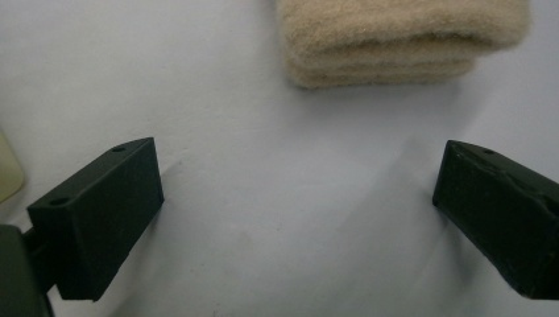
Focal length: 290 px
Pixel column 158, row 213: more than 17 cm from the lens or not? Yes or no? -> No.
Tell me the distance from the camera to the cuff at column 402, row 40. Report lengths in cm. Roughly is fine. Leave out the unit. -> 9
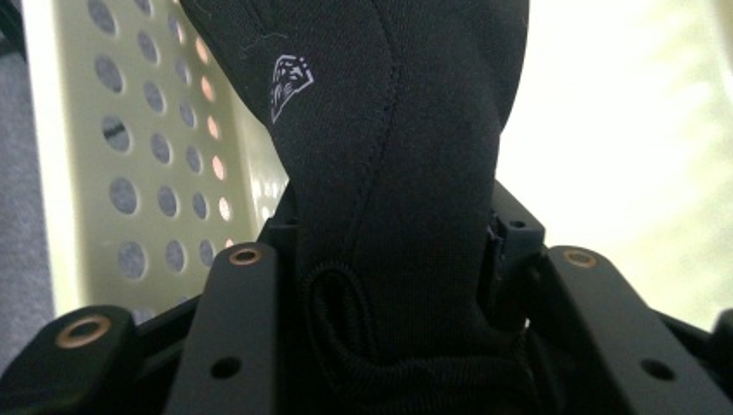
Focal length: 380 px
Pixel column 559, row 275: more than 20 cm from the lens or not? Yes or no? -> No.
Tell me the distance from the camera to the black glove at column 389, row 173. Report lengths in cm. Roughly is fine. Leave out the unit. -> 7
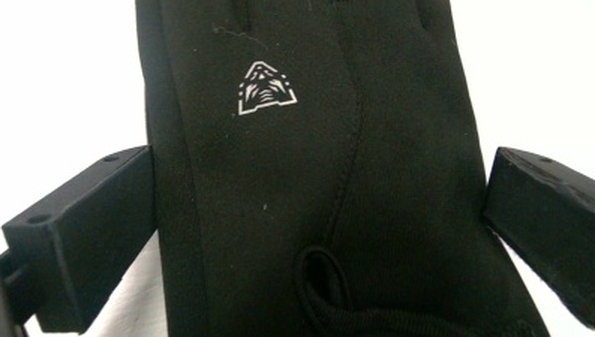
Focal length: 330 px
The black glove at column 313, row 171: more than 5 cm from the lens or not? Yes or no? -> Yes.
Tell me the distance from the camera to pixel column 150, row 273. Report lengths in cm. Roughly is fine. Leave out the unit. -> 9
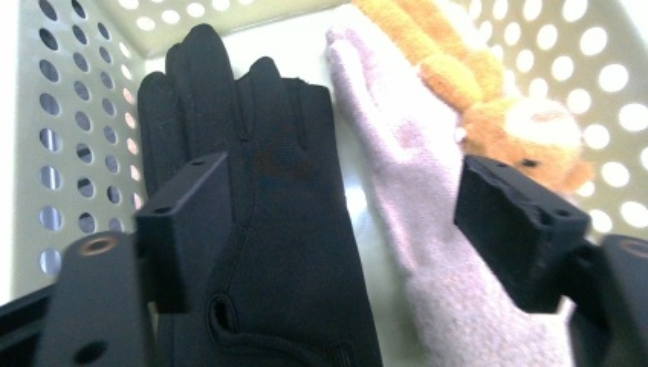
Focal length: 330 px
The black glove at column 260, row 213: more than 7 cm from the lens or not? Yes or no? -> Yes.
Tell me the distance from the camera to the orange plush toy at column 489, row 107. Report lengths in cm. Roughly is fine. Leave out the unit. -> 12
